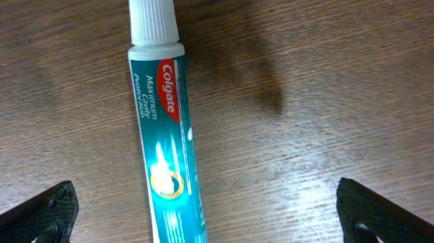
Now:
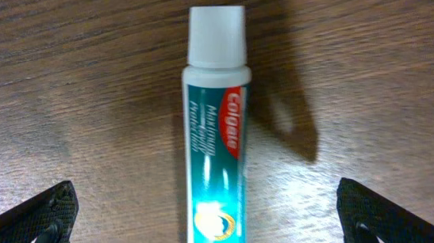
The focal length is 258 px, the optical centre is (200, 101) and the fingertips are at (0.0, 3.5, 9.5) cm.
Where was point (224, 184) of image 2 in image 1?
[172, 145]
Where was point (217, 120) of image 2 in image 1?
[154, 88]
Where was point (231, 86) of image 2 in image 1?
[164, 59]
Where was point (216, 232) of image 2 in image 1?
[167, 190]
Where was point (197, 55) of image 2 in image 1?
[137, 35]
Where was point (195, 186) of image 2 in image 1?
[146, 149]
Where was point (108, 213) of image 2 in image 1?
[82, 184]
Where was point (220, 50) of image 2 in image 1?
[155, 29]
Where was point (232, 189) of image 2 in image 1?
[177, 150]
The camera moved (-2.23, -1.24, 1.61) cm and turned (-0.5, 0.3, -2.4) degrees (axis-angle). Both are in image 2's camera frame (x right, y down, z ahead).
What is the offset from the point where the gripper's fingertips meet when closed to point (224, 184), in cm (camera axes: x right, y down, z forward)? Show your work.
Match in image 1: (172, 145)
Lens distortion: small
Corrected for the turn = (172, 145) rotated by (0.5, -0.3, 2.4) degrees = (169, 141)
Parallax in x = 169 - 224 = -55 px
Pixels from centre = 169 - 200 = -31 px
Depth = (focal length · move right - pixels from centre · move ahead) / parallax = (258 · (-2.23) - (-31) · 1.61) / (-55) = (-575.34 - (-49.91)) / (-55) = -525.43 / (-55) = 9.6 cm
Right of the camera = (x - centre x) · depth / focal length = (224 - 200) · 9.6 / 258 = 0.9 cm
Down from the camera = (y - centre y) · depth / focal length = (184 - 101) · 9.6 / 258 = 3.1 cm
From the fingertips = (right, down, depth) - fingertips = (0.9, 3.1, 9.6) - (0.0, 3.5, 9.5) = (0.9, -0.4, 0.1) cm
Is that point where the fingertips would close? yes
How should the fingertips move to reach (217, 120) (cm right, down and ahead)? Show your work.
Match in image 1: (154, 88)
Lens distortion: small
Corrected for the turn = (154, 88) rotated by (0.5, -0.3, 2.4) degrees = (153, 84)
Parallax in x = 153 - 217 = -64 px
Pixels from centre = 153 - 200 = -47 px
Depth = (focal length · move right - pixels from centre · move ahead) / parallax = (258 · (-2.23) - (-47) · 1.61) / (-64) = (-575.34 - (-75.67)) / (-64) = -499.67 / (-64) = 7.8 cm
Right of the camera = (x - centre x) · depth / focal length = (217 - 200) · 7.8 / 258 = 0.5 cm
Down from the camera = (y - centre y) · depth / focal length = (120 - 101) · 7.8 / 258 = 0.6 cm
From the fingertips = (right, down, depth) - fingertips = (0.5, 0.6, 7.8) - (0.0, 3.5, 9.5) = (0.5, -2.9, -1.7) cm
Is that point where the fingertips would close? no
